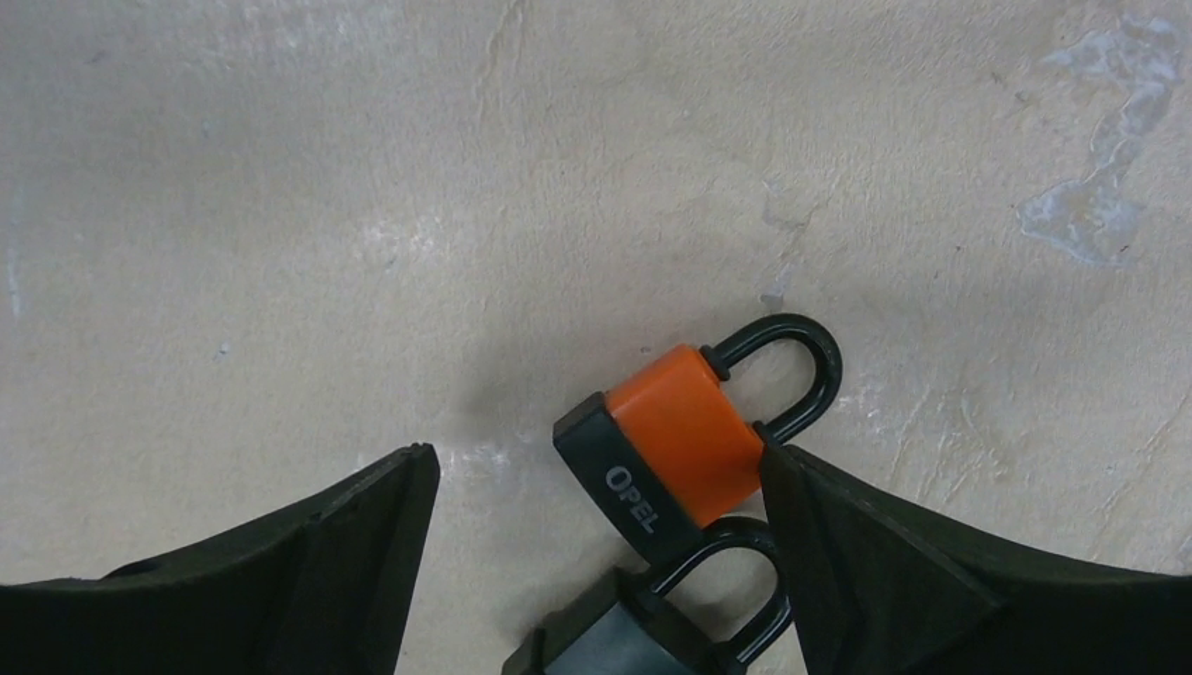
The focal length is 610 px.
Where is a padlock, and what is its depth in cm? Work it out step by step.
Pixel: (659, 449)
Opposite edges: (596, 504), (827, 331)
Apparent span = sqrt((827 - 596)^2 + (504 - 331)^2) = 289 px
Actual span ≈ 7.3 cm
Depth = focal length * actual span / apparent span = 610 * 7.3 / 289 = 15.4 cm
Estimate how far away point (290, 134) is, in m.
0.153
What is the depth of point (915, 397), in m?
0.168
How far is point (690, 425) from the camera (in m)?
0.149
